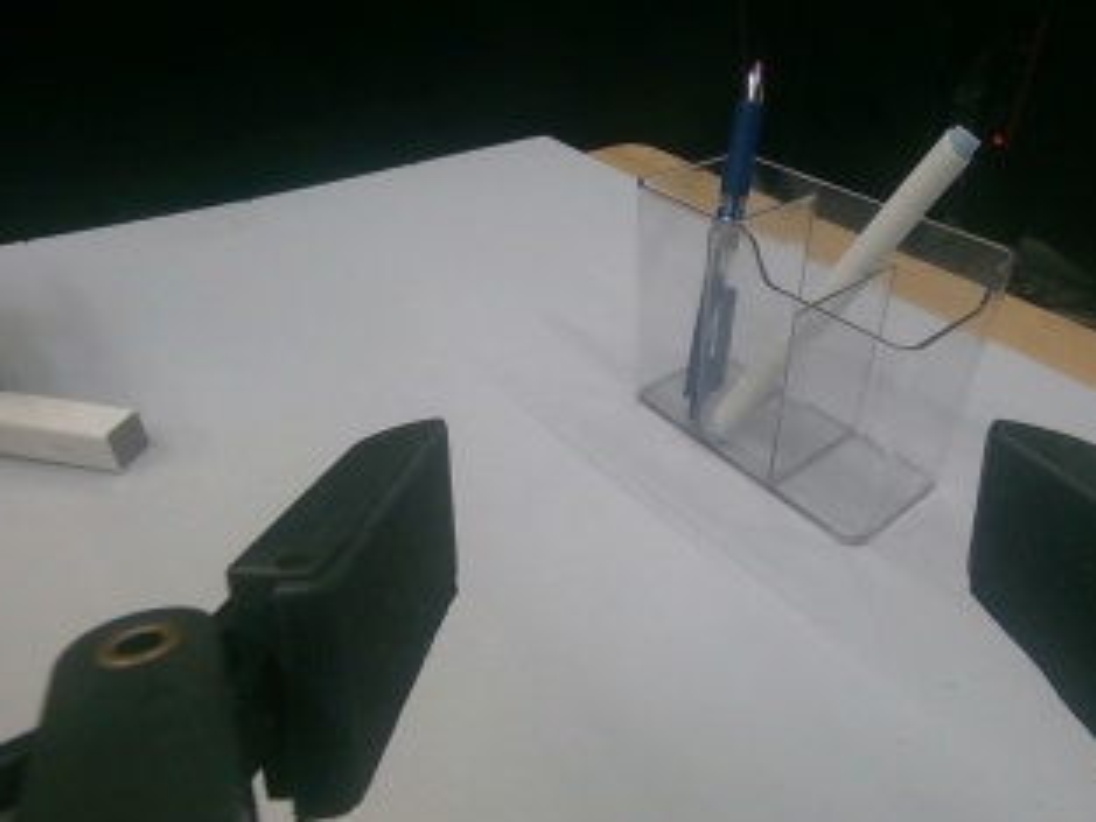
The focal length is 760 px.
Would a person facing the camera need to reach to their right to get the smooth white tube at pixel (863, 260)? No
Suppose you trimmed away the left half of the picture. Would most of the holder at pixel (856, 362) remain? Yes
Suppose the image is cut down the middle and the two halves trade places. Would the smooth white tube then sit in the left-hand half? Yes
